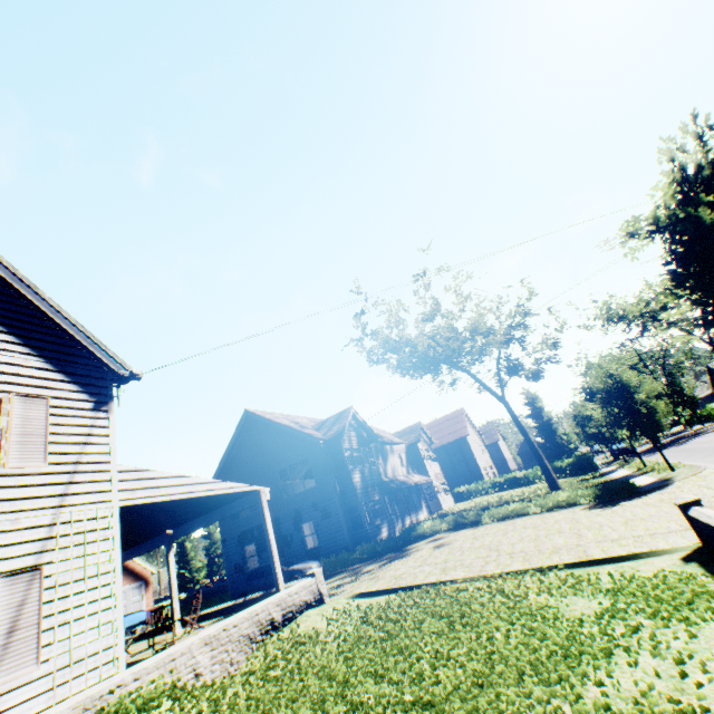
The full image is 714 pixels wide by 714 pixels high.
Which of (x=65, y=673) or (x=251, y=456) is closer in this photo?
(x=65, y=673)

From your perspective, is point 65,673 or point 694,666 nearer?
point 694,666

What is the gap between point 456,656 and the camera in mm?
6301

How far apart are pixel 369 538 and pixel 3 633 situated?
57.3 feet

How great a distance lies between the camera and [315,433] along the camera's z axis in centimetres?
2423

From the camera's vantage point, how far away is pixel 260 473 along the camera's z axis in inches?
992

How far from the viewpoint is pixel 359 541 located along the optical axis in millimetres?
21172

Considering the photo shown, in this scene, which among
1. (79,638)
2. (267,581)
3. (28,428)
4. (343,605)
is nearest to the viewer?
(79,638)

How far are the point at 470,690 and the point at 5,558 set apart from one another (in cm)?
816

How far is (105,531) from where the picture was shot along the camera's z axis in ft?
25.8

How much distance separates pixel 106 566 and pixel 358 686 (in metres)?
5.67

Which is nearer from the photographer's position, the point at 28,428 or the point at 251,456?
the point at 28,428

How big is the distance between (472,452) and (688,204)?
140ft

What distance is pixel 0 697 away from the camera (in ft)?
18.5

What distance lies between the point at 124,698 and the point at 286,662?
10.3 ft

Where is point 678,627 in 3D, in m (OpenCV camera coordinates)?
(4.86, 4.08, 5.39)

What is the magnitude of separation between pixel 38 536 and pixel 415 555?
13215 mm

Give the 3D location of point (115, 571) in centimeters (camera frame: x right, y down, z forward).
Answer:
(-518, 461, 766)

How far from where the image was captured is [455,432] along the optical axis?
4797 centimetres

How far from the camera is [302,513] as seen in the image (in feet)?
74.9

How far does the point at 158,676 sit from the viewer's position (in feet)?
23.7

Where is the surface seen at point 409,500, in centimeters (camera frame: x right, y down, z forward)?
(459, 1241, 3091)

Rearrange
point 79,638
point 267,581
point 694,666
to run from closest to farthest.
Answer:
point 694,666 → point 79,638 → point 267,581
